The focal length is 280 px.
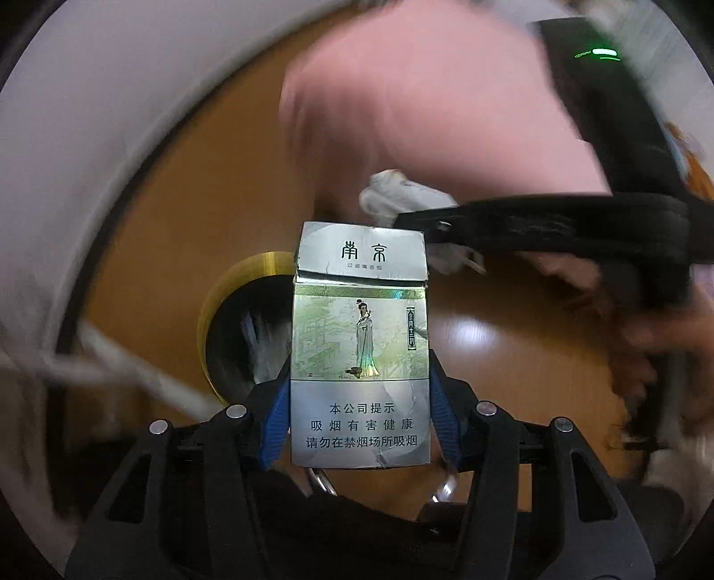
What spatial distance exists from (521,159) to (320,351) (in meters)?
0.442

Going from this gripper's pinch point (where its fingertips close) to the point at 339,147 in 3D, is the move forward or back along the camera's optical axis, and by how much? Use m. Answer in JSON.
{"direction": "forward", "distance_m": 0.254}

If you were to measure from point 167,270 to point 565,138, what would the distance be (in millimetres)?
993

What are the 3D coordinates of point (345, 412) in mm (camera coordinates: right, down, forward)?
(-5, 46, 97)

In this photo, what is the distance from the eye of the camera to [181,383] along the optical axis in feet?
1.647

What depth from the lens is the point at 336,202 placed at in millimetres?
528

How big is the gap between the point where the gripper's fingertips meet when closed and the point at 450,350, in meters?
0.605

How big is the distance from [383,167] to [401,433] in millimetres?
363

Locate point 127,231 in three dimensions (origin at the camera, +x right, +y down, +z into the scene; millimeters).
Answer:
(-657, -170, 559)

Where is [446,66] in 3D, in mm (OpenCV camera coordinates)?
(175, -447, 384)

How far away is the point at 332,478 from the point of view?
0.527 m

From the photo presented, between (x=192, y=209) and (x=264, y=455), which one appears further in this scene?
(x=192, y=209)

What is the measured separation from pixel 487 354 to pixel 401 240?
0.697m

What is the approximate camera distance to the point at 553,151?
0.377 m

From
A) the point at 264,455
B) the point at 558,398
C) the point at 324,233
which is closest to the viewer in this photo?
the point at 264,455

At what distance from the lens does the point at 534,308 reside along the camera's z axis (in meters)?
0.774

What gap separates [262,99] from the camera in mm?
798

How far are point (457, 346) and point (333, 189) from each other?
1.624 ft

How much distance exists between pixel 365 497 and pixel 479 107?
85.3cm

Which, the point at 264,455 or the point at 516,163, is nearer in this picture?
the point at 264,455

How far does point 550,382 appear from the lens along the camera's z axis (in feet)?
2.337

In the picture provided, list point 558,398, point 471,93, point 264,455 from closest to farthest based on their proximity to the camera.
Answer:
point 264,455
point 471,93
point 558,398

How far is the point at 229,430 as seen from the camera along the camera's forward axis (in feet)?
0.219

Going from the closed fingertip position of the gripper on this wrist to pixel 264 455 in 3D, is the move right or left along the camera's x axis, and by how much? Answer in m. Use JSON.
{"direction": "left", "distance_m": 0.027}

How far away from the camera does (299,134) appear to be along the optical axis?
392 millimetres

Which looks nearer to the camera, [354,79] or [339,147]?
[354,79]

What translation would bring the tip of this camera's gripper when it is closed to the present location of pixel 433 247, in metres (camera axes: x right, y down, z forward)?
(0.043, -0.060, 0.021)
